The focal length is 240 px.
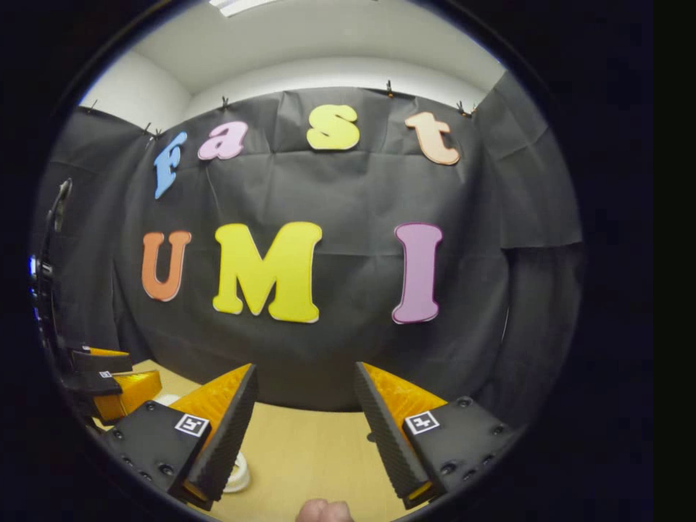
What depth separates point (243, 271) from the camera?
2.267 ft

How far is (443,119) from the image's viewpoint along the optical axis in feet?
2.65

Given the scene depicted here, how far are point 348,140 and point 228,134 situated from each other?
57.9 cm

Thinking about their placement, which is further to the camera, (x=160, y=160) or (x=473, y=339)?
(x=160, y=160)

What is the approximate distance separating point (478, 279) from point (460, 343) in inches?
10.32

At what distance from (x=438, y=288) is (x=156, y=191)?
4.556 ft

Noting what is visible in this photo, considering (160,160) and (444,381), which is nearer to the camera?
(444,381)

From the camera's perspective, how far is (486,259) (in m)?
0.75

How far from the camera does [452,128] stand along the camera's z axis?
804 millimetres

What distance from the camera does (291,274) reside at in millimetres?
680

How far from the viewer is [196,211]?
774 mm

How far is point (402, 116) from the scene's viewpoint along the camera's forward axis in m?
0.80

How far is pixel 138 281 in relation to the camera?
0.76 meters

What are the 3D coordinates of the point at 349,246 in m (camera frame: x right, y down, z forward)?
(0.006, -0.049, 0.691)

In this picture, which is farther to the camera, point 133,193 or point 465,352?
point 133,193

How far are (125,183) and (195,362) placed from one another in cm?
132.6

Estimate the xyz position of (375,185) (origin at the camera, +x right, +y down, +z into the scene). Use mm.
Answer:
(104, -290, 739)

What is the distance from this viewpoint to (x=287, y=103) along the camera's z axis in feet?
2.55

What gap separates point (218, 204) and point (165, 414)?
2.906 ft

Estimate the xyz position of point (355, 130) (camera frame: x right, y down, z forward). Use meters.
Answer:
(0.057, -0.594, 0.773)

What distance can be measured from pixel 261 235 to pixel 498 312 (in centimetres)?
94.7
